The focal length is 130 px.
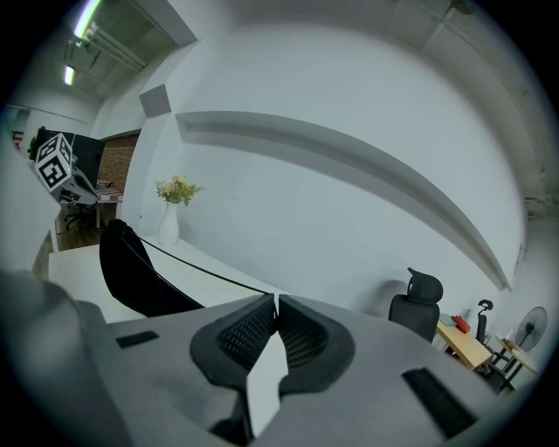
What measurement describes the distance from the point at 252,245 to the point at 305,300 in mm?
675

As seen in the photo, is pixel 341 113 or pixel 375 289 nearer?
pixel 341 113

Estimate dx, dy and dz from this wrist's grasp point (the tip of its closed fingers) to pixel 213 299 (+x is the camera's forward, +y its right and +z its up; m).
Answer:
(0.247, -0.191, -0.165)

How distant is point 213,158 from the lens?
0.726m

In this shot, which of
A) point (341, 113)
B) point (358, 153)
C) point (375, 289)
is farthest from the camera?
point (375, 289)

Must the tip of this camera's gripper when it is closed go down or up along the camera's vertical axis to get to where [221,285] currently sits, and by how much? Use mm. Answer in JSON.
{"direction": "down", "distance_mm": 151}

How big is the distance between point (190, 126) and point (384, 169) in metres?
1.310

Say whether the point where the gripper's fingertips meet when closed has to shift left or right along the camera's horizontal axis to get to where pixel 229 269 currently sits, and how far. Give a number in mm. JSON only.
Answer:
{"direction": "left", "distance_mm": 208}

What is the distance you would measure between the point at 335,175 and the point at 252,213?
49.2cm

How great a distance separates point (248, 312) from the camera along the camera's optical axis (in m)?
0.074

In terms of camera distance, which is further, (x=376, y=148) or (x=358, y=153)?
(x=358, y=153)

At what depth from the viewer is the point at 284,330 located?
92mm

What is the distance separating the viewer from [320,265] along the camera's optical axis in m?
0.699

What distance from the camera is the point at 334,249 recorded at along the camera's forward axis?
677 mm

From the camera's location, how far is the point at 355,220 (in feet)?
2.105

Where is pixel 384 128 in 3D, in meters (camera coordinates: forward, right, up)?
(0.434, 0.502, 0.469)

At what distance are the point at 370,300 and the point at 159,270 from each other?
1088mm

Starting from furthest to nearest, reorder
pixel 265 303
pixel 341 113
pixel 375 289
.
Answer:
pixel 375 289, pixel 341 113, pixel 265 303

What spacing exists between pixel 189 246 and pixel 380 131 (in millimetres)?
1073

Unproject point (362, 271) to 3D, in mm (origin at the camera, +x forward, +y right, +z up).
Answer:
(664, 485, -252)

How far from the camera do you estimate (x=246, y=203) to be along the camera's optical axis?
0.723 meters

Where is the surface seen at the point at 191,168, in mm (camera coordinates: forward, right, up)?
(758, -584, 400)

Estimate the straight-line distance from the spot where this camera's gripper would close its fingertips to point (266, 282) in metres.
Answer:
0.710

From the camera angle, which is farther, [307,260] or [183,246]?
[307,260]

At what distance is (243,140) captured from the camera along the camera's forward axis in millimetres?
683

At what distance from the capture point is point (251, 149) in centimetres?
68.4

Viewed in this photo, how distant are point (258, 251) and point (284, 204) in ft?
0.986
